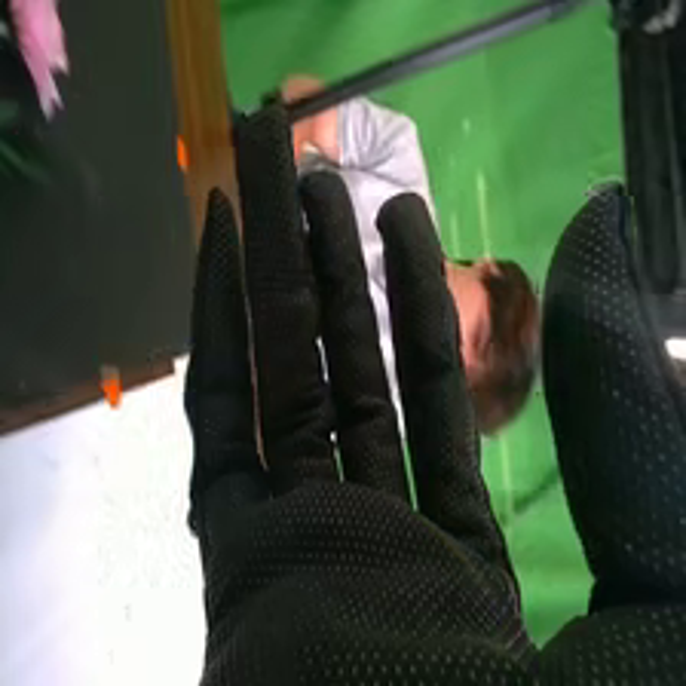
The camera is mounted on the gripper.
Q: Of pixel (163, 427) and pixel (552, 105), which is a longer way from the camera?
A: pixel (552, 105)
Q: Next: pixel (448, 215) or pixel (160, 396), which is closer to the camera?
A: pixel (160, 396)
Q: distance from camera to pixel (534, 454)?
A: 140.7 centimetres
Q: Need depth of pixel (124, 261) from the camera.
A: 26.9 centimetres
